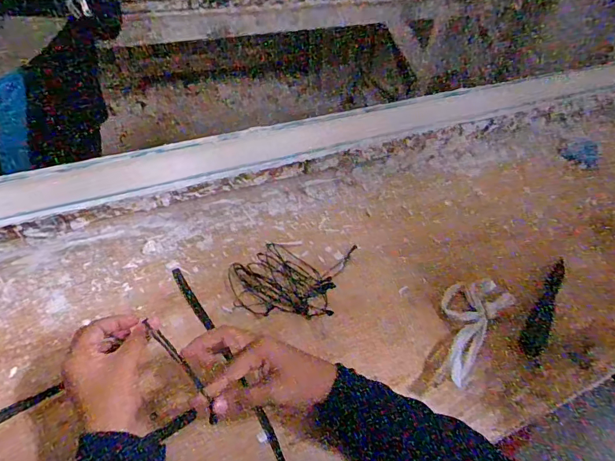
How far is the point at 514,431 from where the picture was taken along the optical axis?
1.430ft

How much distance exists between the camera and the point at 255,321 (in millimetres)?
518

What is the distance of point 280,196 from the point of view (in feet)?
2.27

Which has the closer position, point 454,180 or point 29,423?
point 29,423

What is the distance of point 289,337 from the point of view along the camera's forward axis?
0.51 meters

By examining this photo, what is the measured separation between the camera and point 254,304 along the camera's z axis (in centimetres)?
53.5

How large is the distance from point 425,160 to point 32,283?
678mm

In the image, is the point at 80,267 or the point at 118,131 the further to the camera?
the point at 118,131

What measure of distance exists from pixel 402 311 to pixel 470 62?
488 millimetres

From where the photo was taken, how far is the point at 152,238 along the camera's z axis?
1.998 ft

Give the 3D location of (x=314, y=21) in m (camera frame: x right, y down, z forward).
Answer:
(0.026, -0.755, 1.467)

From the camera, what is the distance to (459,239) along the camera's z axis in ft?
2.09

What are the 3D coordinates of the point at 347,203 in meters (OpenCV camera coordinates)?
(0.068, -0.047, 0.700)

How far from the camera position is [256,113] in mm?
1077

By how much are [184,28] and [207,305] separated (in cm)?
116.9

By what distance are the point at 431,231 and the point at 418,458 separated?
1.142 ft

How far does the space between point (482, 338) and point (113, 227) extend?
55.0 cm

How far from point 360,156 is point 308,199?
131 mm

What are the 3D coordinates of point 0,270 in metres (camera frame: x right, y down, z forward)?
(-0.417, 0.055, 0.552)

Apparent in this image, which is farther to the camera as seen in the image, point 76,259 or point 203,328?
point 76,259

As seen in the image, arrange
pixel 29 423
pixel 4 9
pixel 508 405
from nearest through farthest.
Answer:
pixel 29 423
pixel 508 405
pixel 4 9

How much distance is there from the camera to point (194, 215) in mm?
651

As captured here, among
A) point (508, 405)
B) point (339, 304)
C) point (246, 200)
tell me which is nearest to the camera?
point (508, 405)
